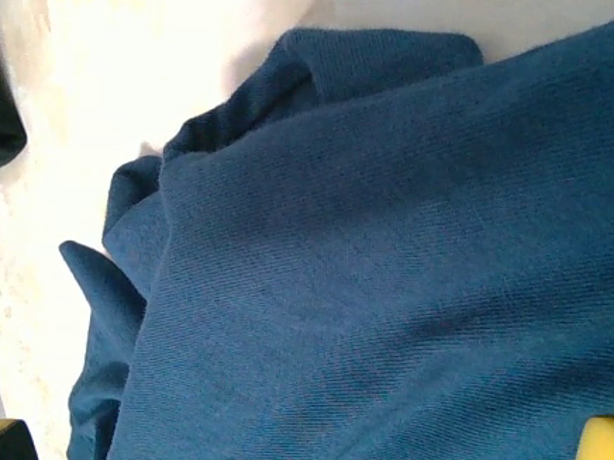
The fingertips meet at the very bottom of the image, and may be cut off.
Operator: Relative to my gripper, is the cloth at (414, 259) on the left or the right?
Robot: right
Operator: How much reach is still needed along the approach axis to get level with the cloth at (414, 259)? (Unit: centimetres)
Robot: 1.1 centimetres
